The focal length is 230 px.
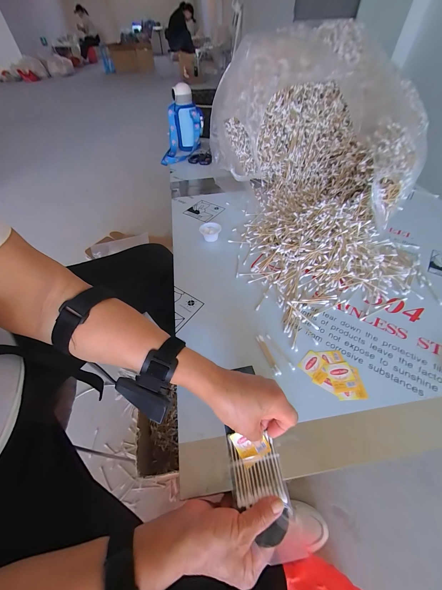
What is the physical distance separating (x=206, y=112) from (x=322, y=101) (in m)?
0.584

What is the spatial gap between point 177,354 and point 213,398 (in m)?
0.063

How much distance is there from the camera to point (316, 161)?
0.669 meters

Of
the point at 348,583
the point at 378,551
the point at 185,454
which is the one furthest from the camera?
the point at 378,551

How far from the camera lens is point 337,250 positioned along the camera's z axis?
1.584 ft

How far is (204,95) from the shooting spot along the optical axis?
95.3 centimetres

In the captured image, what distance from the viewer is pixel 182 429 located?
0.316m

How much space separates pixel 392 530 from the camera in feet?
1.811

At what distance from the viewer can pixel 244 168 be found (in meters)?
0.724

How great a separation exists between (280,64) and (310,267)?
0.530 meters

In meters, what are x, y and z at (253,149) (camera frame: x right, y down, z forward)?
(0.094, -0.418, 0.649)

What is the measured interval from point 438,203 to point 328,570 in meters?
0.911

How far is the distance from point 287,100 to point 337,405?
2.511 feet

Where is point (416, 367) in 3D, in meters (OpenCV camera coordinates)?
(0.310, 0.115, 0.357)

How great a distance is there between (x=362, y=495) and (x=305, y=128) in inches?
40.14

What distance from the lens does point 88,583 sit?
0.609ft

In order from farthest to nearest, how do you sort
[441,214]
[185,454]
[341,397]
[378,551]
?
[441,214] → [378,551] → [341,397] → [185,454]

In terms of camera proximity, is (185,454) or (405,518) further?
(405,518)

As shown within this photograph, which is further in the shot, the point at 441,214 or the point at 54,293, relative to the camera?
the point at 441,214

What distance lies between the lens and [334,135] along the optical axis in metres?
0.630

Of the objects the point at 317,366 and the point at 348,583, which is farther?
the point at 348,583

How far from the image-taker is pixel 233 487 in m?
0.272

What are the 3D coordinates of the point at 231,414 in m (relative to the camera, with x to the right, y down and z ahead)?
(0.012, 0.132, 0.249)
